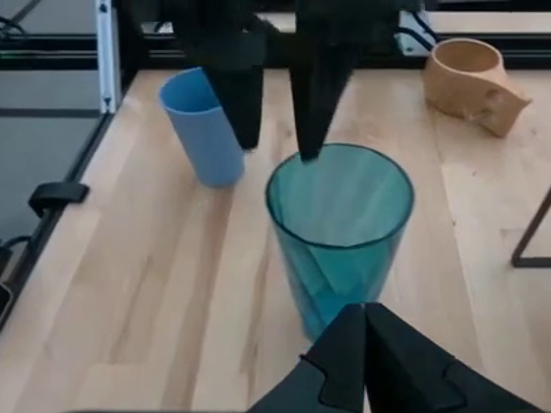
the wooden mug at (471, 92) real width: 13.1 cm
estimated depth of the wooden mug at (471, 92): 52.5 cm
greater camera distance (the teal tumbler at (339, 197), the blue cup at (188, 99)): the blue cup
